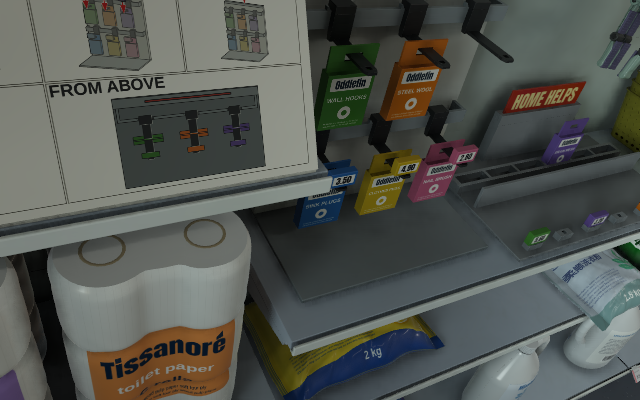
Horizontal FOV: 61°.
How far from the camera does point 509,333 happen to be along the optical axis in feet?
3.676

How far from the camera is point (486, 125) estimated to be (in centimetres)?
106.9

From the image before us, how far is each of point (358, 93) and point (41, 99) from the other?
376mm

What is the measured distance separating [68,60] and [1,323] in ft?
0.818

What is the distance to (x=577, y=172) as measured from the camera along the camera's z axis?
1041 mm

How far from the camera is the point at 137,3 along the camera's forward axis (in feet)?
1.306

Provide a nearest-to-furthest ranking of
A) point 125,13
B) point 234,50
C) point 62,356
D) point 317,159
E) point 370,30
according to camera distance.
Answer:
point 125,13
point 234,50
point 317,159
point 370,30
point 62,356

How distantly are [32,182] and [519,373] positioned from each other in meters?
1.201

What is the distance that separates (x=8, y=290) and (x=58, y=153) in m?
0.168

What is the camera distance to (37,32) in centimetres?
37.2

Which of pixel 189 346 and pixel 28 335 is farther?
pixel 189 346

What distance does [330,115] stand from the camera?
66.5 centimetres

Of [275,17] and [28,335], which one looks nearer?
[275,17]

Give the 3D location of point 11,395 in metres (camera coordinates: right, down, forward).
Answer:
(-0.304, 0.193, 0.533)

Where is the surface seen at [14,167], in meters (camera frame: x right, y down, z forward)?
(-0.215, -0.023, 0.380)

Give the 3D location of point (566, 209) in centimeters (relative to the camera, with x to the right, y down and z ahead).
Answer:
(45.4, 1.7, 99.7)

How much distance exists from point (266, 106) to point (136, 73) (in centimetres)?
10.8

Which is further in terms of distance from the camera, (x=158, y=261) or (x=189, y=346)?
(x=189, y=346)

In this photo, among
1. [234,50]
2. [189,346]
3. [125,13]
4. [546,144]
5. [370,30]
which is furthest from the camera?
[546,144]

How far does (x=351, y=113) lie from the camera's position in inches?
26.76

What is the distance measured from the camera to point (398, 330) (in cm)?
100.4

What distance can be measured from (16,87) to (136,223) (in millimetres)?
128

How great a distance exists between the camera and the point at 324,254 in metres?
0.803
